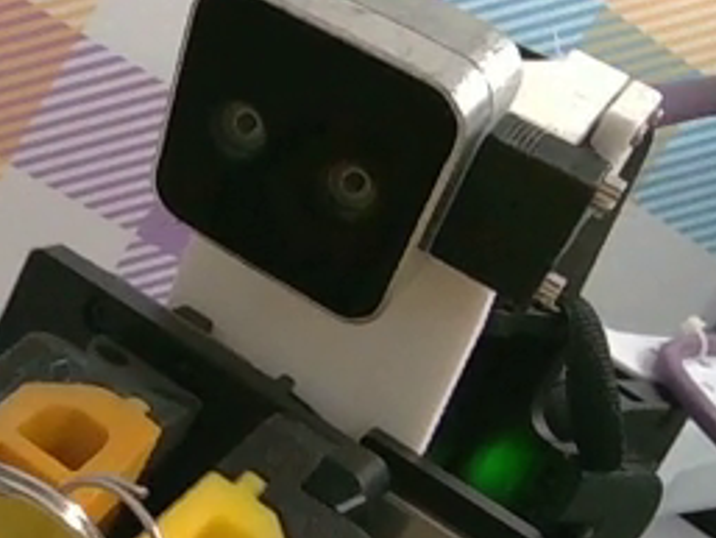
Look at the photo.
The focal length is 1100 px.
Q: what depth is the spot at pixel [310, 475] at
Give it in millimetres. Number only.
A: 159
Q: How far apart are the spot at pixel [310, 475] and the spot at pixel [57, 121] in real space, point to point, in millimetres? Number only.
A: 519
Q: How far does the camera sit from the spot at pixel [405, 182], in millimetres? Number only.
A: 149
Q: how far behind the spot at pixel [628, 107], depth-wise, is the spot at pixel [57, 121], in millimetres? Number only.
A: 465
Q: Let me know the depth of the spot at pixel [185, 157]. Give it in millimetres. Number only.
A: 162
Q: From the camera's point of view, is the spot at pixel [711, 492] or the spot at pixel [104, 132] farther away?
A: spot at pixel [104, 132]
Q: How far from the spot at pixel [405, 182] is the spot at pixel [185, 157], in millimetres? Number only.
A: 34
